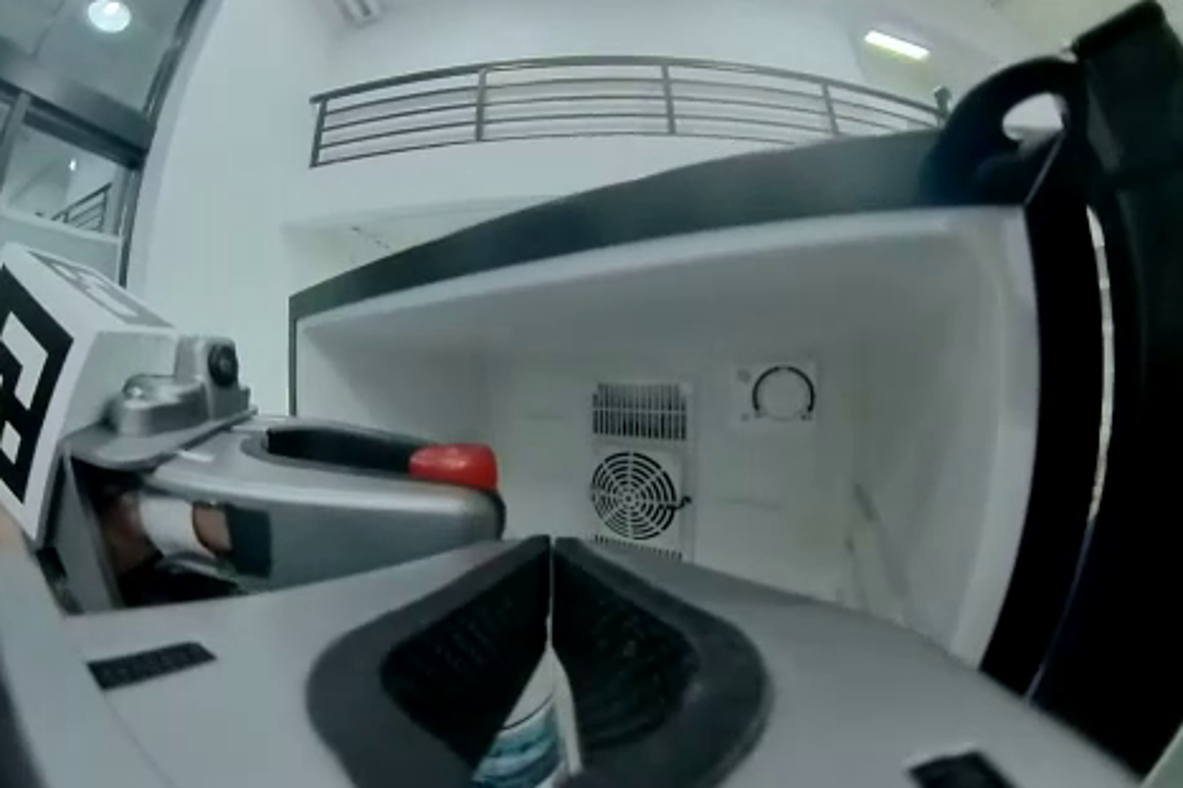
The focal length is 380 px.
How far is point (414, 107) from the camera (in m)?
2.84
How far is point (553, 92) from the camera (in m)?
2.80
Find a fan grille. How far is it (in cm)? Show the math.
Pixel: (634, 490)
Endpoints: (600, 463), (667, 529)
Size in pixels = √((667 - 600)² + (529 - 463)²) = 94 px
Physical size ≈ 8.2 cm
Depth = focal length · physical size / size in pixels = 380 · 8.2 / 94 = 33.1 cm
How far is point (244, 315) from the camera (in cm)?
235.9
